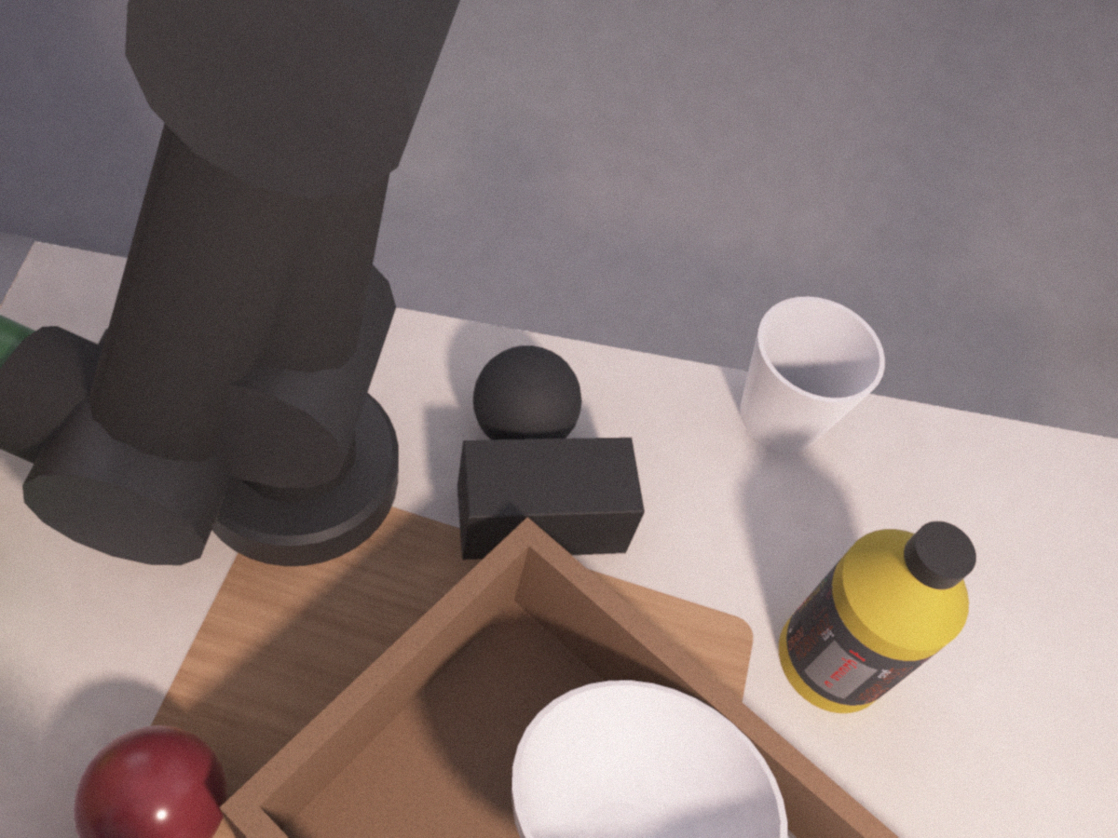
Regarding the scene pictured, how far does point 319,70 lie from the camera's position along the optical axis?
12.21 inches

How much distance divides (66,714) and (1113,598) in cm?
61.9

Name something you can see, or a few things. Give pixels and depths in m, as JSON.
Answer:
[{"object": "box", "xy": [550, 493], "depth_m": 0.583}, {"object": "cup", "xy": [812, 363], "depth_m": 0.696}]

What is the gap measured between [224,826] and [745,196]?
1881mm

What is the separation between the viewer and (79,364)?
515mm

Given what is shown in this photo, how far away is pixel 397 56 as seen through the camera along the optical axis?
304 mm

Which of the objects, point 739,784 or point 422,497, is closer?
point 739,784

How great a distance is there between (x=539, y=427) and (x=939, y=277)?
174.6 cm

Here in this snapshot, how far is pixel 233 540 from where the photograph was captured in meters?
0.580

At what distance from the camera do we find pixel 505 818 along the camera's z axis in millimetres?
537

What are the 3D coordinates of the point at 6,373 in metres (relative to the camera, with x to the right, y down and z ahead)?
(-0.266, -0.022, 0.505)

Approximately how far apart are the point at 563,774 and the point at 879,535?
199mm

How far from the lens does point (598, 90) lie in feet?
7.549

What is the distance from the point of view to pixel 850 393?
2.191ft

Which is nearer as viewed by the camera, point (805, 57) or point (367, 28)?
point (367, 28)

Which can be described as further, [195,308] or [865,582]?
[865,582]

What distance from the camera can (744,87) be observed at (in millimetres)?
2381

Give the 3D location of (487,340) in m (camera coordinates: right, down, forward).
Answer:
(-0.048, -0.053, 0.704)
